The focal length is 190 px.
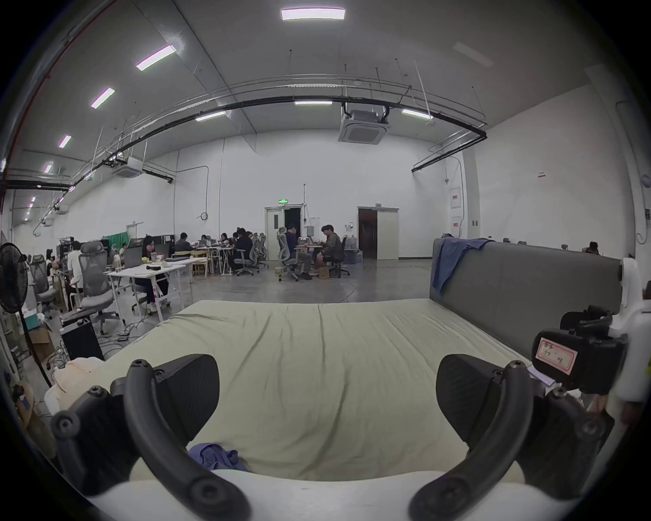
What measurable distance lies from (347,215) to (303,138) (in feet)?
12.009

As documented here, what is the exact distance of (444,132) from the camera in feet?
18.851

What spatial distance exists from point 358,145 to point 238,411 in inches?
332.79

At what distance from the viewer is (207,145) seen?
646.8cm

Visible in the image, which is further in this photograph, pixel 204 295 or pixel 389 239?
pixel 389 239

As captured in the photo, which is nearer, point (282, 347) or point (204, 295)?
point (282, 347)

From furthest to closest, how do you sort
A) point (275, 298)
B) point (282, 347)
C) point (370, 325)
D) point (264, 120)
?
point (264, 120) > point (275, 298) > point (370, 325) > point (282, 347)

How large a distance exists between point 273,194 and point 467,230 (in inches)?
305.44

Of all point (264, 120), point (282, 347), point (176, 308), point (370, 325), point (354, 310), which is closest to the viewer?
point (282, 347)

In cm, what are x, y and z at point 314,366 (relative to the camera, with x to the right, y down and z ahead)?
(-4.8, 43.5, 71.7)

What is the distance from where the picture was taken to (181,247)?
436.4 centimetres

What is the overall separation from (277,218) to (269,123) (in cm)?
384.2

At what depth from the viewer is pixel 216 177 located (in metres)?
6.738

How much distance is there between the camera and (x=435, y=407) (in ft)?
1.437

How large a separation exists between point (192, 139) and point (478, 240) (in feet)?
31.729

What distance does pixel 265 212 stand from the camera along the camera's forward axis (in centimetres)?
708.8

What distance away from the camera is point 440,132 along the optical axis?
5.819 m

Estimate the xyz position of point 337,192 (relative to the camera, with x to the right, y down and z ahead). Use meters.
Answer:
(0.439, -2.662, 7.139)

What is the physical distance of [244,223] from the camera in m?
7.097

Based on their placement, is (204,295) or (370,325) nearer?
(370,325)

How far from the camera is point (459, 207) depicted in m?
6.531

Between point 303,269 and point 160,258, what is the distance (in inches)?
121.12

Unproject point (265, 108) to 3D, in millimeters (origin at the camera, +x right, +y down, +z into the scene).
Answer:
(-2013, -5134, 4976)
